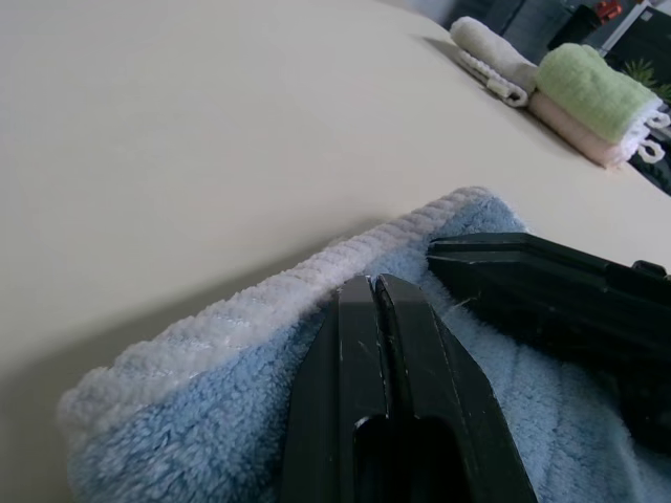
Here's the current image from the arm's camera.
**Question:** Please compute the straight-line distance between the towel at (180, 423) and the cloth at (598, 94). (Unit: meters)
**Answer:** Approx. 0.51 meters.

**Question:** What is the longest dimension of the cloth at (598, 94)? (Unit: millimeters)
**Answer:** Approx. 128 millimeters.

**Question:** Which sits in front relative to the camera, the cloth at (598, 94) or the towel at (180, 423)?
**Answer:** The towel.

